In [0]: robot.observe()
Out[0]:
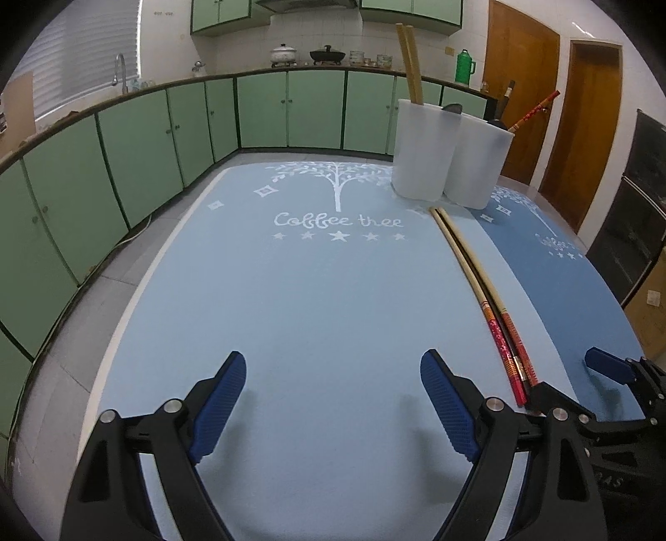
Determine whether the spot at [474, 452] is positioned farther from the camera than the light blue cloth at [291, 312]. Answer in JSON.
{"estimate": false}
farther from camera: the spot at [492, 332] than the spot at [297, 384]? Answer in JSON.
{"estimate": true}
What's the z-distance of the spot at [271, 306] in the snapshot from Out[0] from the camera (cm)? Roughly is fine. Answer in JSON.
{"estimate_cm": 17}
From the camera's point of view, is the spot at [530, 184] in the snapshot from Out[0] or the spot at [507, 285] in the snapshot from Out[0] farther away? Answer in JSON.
{"estimate": "spot at [530, 184] in the snapshot from Out[0]"}
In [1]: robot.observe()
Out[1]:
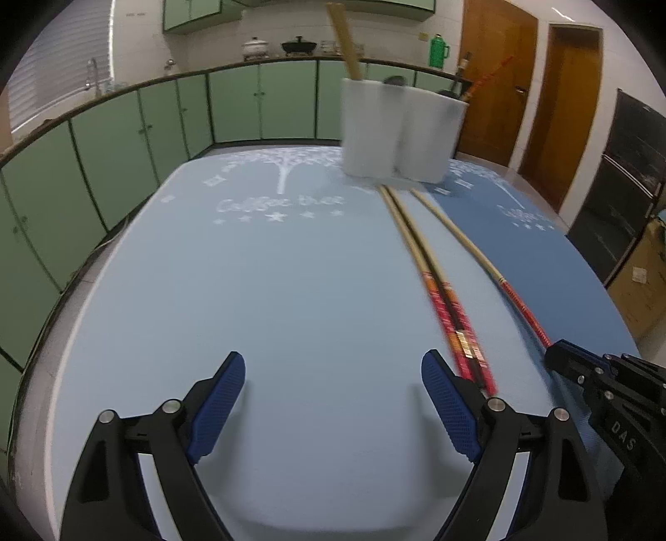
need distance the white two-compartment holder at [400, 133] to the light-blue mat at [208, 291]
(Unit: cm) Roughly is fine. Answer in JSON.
{"estimate_cm": 27}
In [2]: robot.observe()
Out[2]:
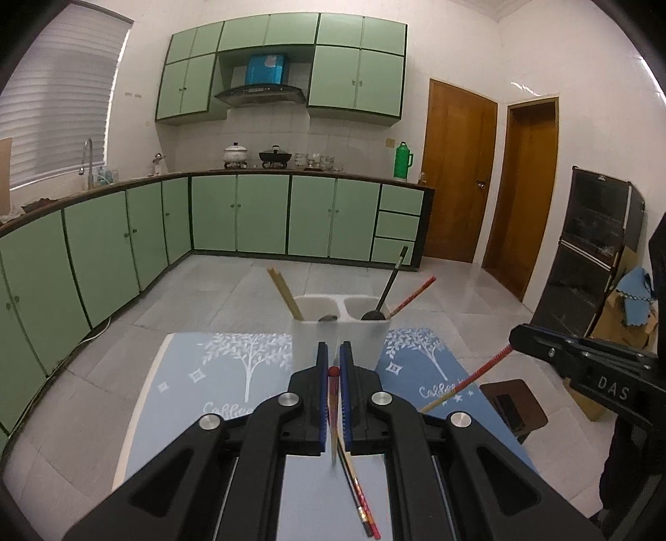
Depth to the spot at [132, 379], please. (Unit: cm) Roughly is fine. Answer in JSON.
{"estimate_cm": 82}
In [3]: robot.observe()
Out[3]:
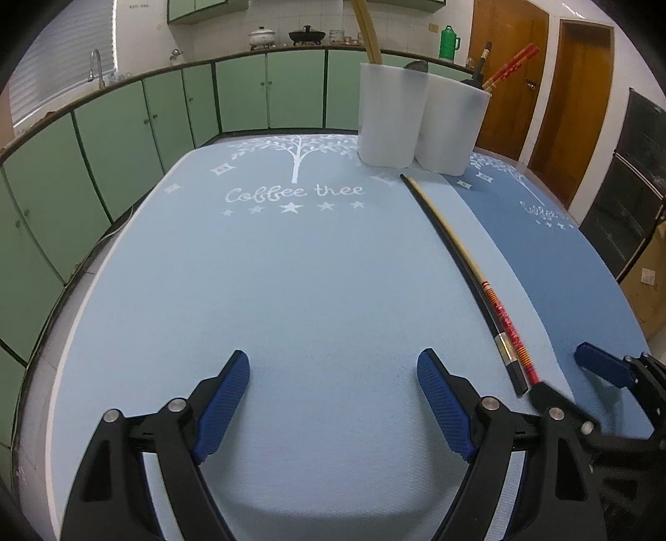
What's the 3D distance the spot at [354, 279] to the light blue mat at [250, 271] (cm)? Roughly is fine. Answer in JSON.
{"estimate_cm": 7}
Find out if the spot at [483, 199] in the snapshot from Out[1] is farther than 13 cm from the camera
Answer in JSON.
{"estimate": true}
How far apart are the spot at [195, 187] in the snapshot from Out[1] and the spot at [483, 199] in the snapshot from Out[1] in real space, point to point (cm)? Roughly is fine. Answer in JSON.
{"estimate_cm": 38}
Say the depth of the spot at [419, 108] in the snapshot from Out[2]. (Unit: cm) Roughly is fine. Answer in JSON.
{"estimate_cm": 207}
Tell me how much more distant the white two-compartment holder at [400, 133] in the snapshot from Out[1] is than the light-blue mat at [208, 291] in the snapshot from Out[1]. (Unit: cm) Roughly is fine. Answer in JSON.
{"estimate_cm": 10}
